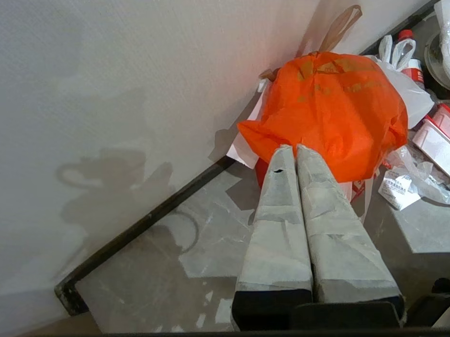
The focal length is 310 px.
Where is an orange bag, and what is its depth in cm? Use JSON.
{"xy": [335, 111], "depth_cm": 41.4}
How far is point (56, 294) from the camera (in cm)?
63.8
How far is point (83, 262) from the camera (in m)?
0.63
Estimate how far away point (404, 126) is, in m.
0.47
